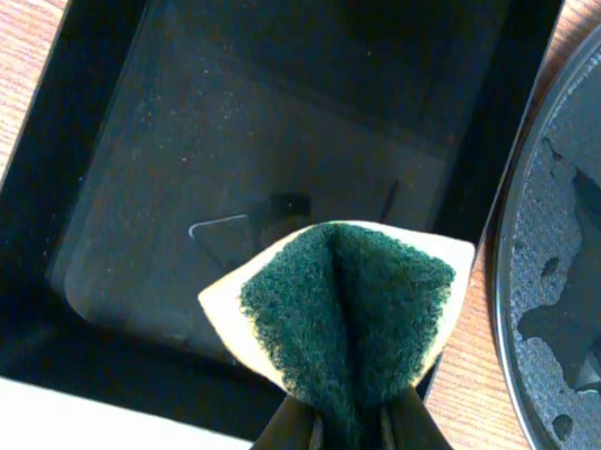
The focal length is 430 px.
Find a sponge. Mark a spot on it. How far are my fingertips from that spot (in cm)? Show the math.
Where the fingertips would meet: pixel (346, 382), depth ≈ 9.5 cm
Sponge: pixel (334, 313), depth ≈ 8.6 cm
Forward = object depth - fingertip depth = 8.6 - 9.5 = -0.9 cm
Right of the fingertips ≈ -0.2 cm
Down from the fingertips ≈ -1.7 cm
Total distance = √(forward² + right² + down²) = √((-0.9)² + (-0.2)² + (-1.7)²) = 1.9 cm
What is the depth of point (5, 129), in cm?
19.4
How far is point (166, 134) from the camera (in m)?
0.204
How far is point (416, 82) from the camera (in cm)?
22.2
